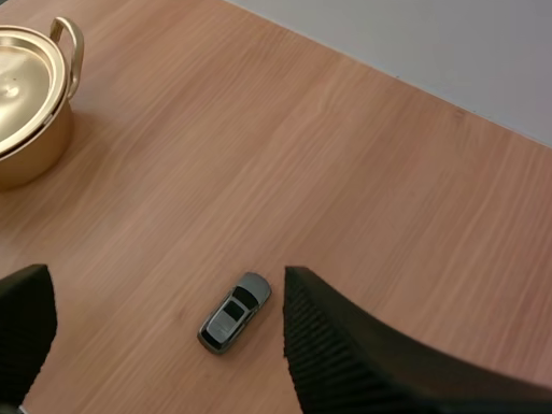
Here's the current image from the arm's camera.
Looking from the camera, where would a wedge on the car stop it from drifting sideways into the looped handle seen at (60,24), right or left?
Left.
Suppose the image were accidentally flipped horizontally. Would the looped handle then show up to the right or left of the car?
Right.
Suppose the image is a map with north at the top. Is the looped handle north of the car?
Yes.
